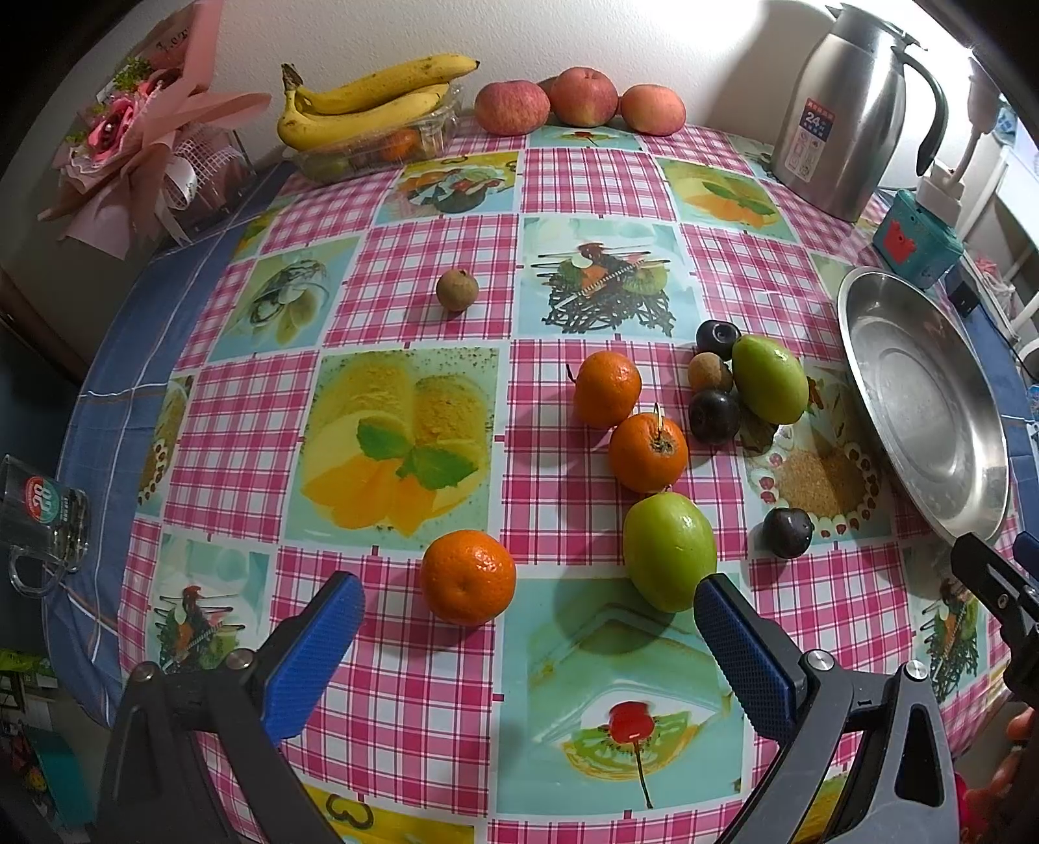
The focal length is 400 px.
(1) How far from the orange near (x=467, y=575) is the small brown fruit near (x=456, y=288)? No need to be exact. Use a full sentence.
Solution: The small brown fruit near (x=456, y=288) and the orange near (x=467, y=575) are 158 mm apart.
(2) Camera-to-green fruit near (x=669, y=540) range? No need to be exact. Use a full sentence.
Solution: The camera depth at the green fruit near (x=669, y=540) is 143 mm.
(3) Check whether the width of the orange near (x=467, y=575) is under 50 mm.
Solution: yes
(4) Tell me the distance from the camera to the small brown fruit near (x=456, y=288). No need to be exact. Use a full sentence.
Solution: The small brown fruit near (x=456, y=288) lies at roughly 212 mm from the camera.
